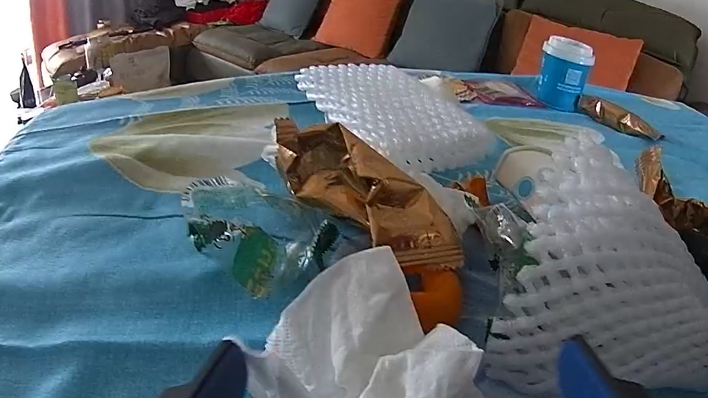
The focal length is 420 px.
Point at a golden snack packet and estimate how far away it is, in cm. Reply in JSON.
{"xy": [327, 166], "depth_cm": 17.2}
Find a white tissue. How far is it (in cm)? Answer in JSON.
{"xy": [350, 370], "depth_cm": 11.7}
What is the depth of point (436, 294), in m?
0.153
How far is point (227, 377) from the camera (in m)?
0.092
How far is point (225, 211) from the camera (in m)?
0.161
